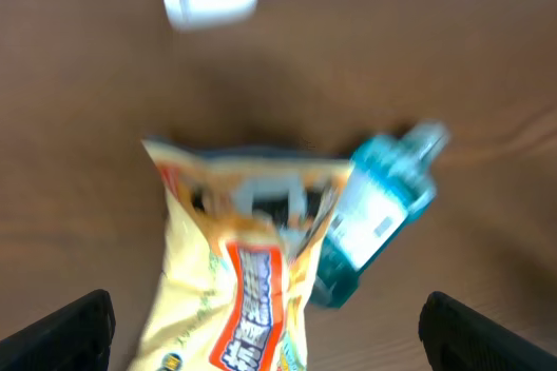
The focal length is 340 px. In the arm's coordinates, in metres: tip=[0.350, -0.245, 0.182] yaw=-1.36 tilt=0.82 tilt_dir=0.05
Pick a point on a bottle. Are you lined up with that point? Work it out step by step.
Bottle: pixel (390, 189)
Where the gripper would land, going straight down: (226, 312)
Gap right in the picture ≈ 0.128 m
Gap up in the picture ≈ 0.096 m
Picture right, in the arm's axes = (cos(yaw), sin(yaw)) = (cos(-1.36), sin(-1.36)) = (0.209, -0.978)
Picture up, in the arm's axes = (-sin(yaw), cos(yaw)) = (0.978, 0.209)
Move = gap right × picture right + gap up × picture up = 0.128 × (0.209, -0.978) + 0.096 × (0.978, 0.209) = (0.121, -0.105) m
Target = tip + move = (0.350, -0.245) + (0.121, -0.105) = (0.471, -0.350) m
Distance to move = √(0.121² + (-0.105)²) = 0.160 m
Lined up (within 0.02 m)? 0.160 ≥ 0.02, so no
